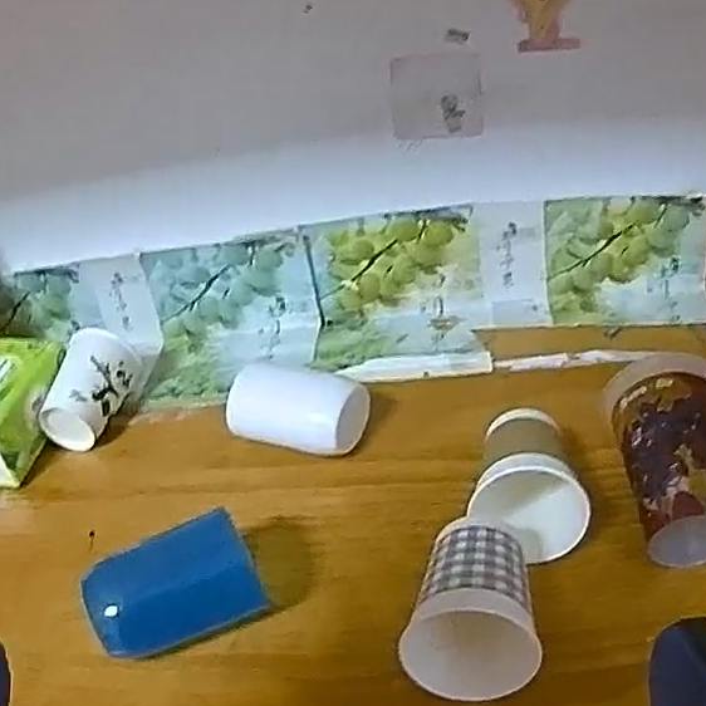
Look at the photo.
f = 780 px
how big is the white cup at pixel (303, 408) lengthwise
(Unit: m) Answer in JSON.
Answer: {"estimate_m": 0.102}
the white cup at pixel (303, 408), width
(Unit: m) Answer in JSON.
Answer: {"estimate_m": 0.058}
